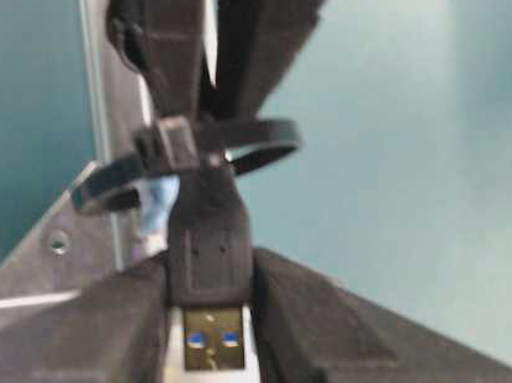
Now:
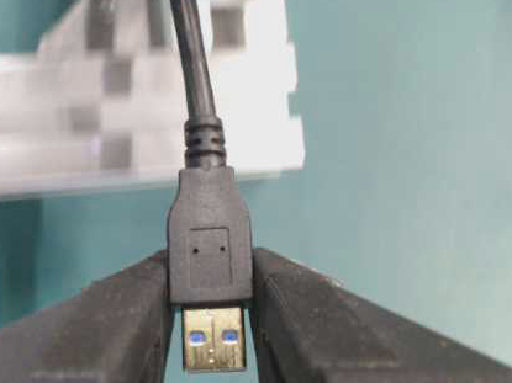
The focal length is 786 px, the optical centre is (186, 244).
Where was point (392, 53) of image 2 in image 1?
[358, 255]
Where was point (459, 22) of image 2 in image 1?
[425, 218]
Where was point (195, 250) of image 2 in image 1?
moved
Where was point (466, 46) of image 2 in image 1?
[434, 242]
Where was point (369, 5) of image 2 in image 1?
[331, 207]
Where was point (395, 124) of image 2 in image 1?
hidden
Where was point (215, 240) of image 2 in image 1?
moved
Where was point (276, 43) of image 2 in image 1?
hidden
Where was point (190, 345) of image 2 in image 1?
moved
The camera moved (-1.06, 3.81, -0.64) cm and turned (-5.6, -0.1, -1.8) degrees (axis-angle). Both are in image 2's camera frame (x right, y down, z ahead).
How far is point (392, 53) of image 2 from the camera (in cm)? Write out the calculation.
Same point in image 1: (358, 255)
Lens distortion: small
Without the rotation = (358, 255) rotated by (5.6, 0.1, 1.8) degrees = (361, 183)
Disparity in y = 183 - 53 = 130 px
Pixels from centre = 183 - 244 = -61 px
Depth = (focal length * move down - pixels from centre * move ahead) / disparity = (786 * 3.81 - (-61) * (-0.64)) / 130 = (2994.66 - 39.04) / 130 = 2955.62 / 130 = 22.7 cm
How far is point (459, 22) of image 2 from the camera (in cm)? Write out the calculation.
Same point in image 1: (425, 218)
Lens distortion: small
Without the rotation = (425, 218) rotated by (5.6, 0.1, 1.8) degrees = (430, 148)
Disparity in y = 148 - 22 = 126 px
Pixels from centre = 148 - 244 = -96 px
Depth = (focal length * move down - pixels from centre * move ahead) / disparity = (786 * 3.81 - (-96) * (-0.64)) / 126 = (2994.66 - 61.44) / 126 = 2933.22 / 126 = 23.3 cm
